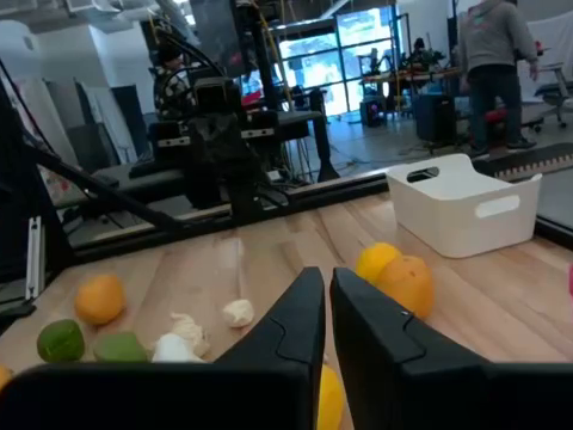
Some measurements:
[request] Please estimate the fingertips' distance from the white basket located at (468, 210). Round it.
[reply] 39 centimetres away.
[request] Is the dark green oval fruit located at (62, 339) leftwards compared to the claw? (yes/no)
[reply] yes
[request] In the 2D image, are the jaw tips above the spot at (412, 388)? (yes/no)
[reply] Yes.
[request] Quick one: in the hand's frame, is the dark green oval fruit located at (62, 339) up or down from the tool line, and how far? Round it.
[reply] Shift 21 centimetres down.
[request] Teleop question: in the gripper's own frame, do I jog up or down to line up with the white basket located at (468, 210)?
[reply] It's down in the gripper's frame.
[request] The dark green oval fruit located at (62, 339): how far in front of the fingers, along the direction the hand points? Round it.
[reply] Around 24 centimetres forward.
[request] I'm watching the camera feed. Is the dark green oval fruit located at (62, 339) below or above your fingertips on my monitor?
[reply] The dark green oval fruit located at (62, 339) appears below the fingertips in the image.
